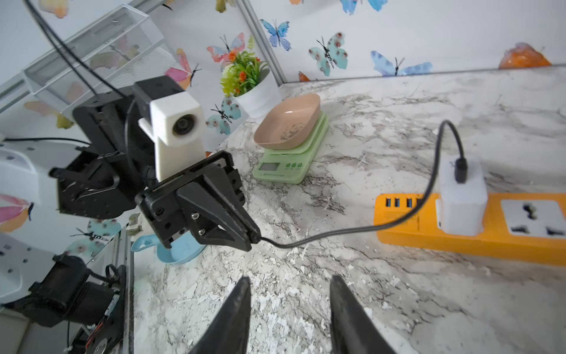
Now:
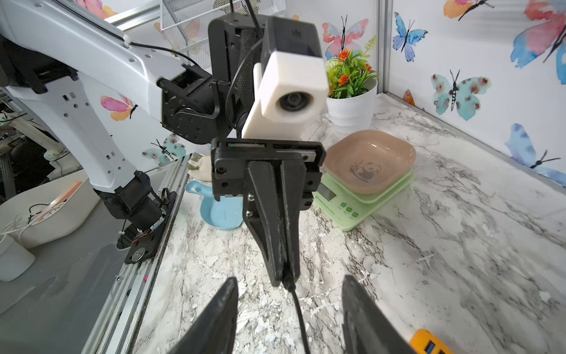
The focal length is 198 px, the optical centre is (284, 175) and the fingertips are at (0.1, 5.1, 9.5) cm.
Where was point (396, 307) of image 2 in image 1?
[359, 203]
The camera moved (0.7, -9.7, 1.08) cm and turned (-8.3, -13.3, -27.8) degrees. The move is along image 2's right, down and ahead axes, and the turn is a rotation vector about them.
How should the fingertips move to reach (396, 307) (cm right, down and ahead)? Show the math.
Same point in image 1: (359, 203)
Lens distortion: small, but non-square pixels can throw off triangulation
Depth ~ 25.6 cm
Right of the camera ~ 14.5 cm
Down from the camera ~ 15.8 cm
Offset = (right, down, depth) - fingertips = (14.5, 15.8, 25.6) - (0.1, 5.1, 9.5) = (14.4, 10.7, 16.1) cm
Would the fingertips close on that exact spot? no
